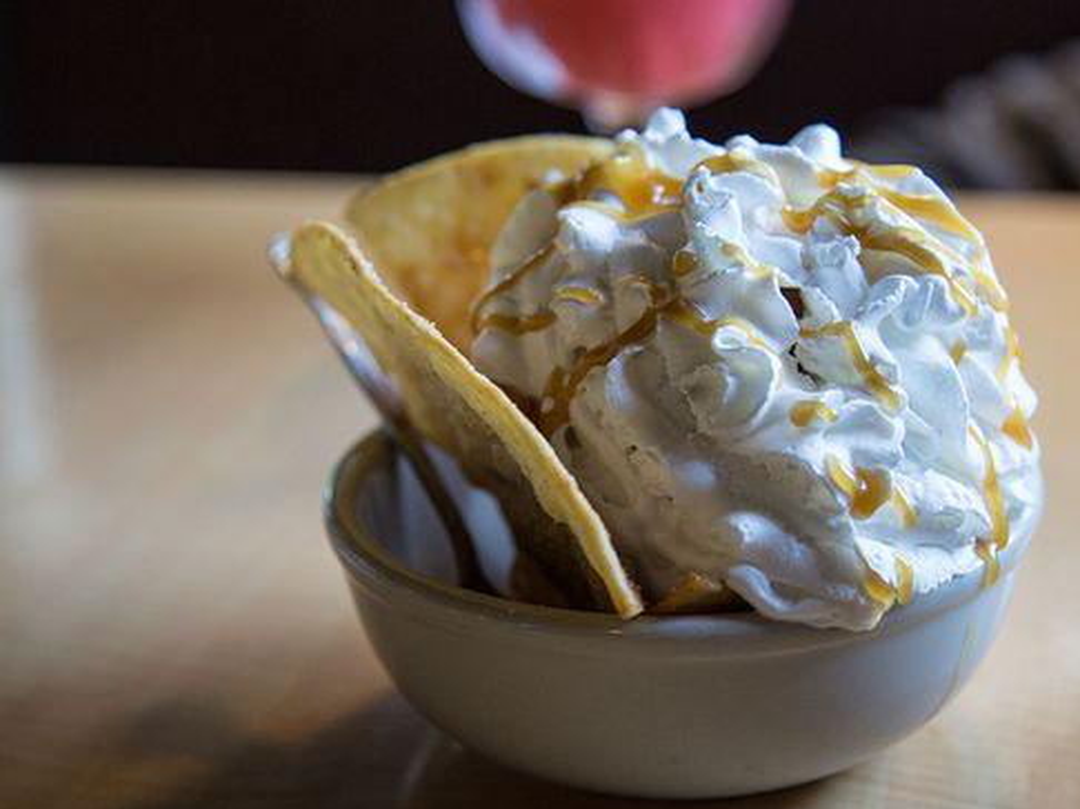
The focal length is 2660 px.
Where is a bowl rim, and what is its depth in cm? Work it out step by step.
Position in the image: (576, 621)
Opposite edges: (330, 541), (996, 587)
Size in the image = √((996 - 330)² + (587 - 541)²) = 668 px
True size ≈ 12.1 cm
Distance = focal length · true size / size in the image = 2660 · 12.1 / 668 = 48.2 cm
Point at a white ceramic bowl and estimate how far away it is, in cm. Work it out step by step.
Position in the image: (645, 667)
Opposite edges: (365, 621), (938, 707)
Size in the image = √((938 - 365)² + (707 - 621)²) = 579 px
True size ≈ 10.5 cm
Distance = focal length · true size / size in the image = 2660 · 10.5 / 579 = 48.2 cm
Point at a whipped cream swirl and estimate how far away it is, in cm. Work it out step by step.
Position in the image: (767, 372)
Opposite edges: (514, 212), (1012, 523)
Size in the image = √((1012 - 514)² + (523 - 212)²) = 587 px
True size ≈ 10.8 cm
Distance = focal length · true size / size in the image = 2660 · 10.8 / 587 = 48.9 cm
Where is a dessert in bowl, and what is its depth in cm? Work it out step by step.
Position in the image: (690, 445)
Opposite edges: (390, 178), (950, 692)
Size in the image = √((950 - 390)² + (692 - 178)²) = 760 px
True size ≈ 13.9 cm
Distance = focal length · true size / size in the image = 2660 · 13.9 / 760 = 48.6 cm
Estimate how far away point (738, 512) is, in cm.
47.4
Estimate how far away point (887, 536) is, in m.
0.47
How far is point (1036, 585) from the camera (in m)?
0.61
